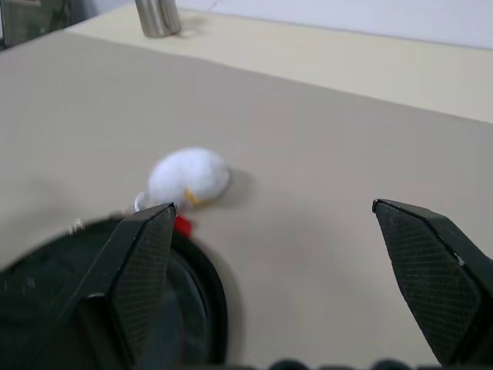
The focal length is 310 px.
Operator: What gripper opening do I need for the white plush charm?
Robot: ~6.6 cm
Operator: Tell me the distance from the camera to the white plush charm.
Robot: ~24.5 cm
